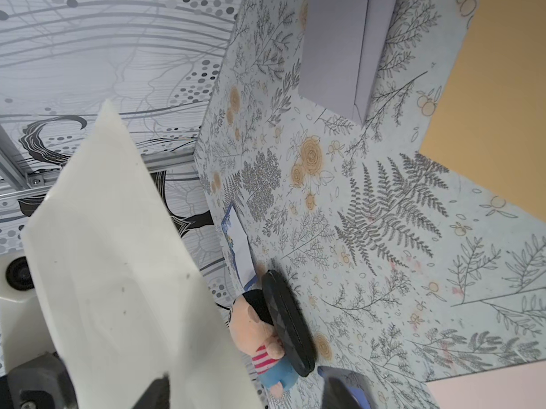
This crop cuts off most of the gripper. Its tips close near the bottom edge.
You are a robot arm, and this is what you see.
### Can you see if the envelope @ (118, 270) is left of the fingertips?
Yes.

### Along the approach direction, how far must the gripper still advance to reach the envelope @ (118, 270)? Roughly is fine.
4 cm or so.

